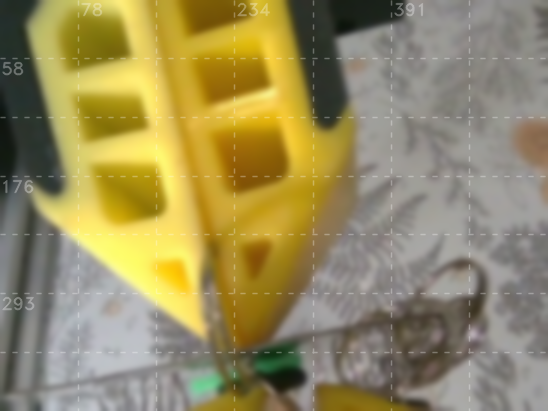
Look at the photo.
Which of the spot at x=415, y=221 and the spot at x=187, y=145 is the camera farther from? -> The spot at x=415, y=221 sits farther back.
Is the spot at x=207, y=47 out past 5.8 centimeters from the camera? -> Yep.
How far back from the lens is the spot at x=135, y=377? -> I'd estimate 27.6 centimeters.
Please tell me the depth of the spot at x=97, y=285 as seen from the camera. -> The spot at x=97, y=285 sits about 30.7 centimeters away.
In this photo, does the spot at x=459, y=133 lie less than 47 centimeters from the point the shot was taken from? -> Yep.
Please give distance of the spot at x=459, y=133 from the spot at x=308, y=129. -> 30.1 centimeters or so.
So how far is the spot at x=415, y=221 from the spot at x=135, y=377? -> I'd say 18.6 centimeters.
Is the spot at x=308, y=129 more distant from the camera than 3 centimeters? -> Yep.
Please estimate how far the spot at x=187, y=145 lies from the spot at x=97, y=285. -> approx 25.5 centimeters
